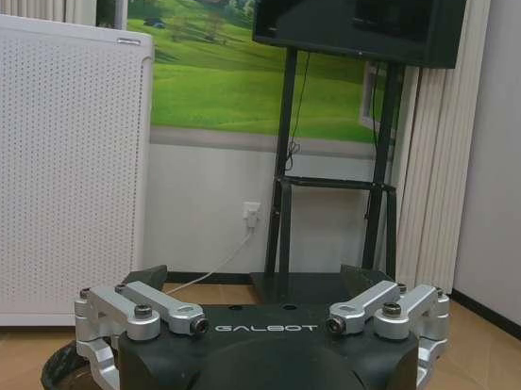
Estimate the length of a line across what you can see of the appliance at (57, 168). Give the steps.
Real span ≈ 98.5 cm
Edge pixels: (57, 21), (58, 325)
Apparent span = √((58 − 57)² + (325 − 21)²) = 304 px
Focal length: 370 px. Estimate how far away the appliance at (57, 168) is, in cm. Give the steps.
Depth = focal length × real span ÷ apparent span = 370 × 98.5 ÷ 304 = 119.9 cm
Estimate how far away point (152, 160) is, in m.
1.745
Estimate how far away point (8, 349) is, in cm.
120.4
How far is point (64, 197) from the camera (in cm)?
120.8
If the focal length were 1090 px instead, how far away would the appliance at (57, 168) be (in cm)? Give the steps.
Depth = focal length × real span ÷ apparent span = 1090 × 98.5 ÷ 304 = 353.2 cm
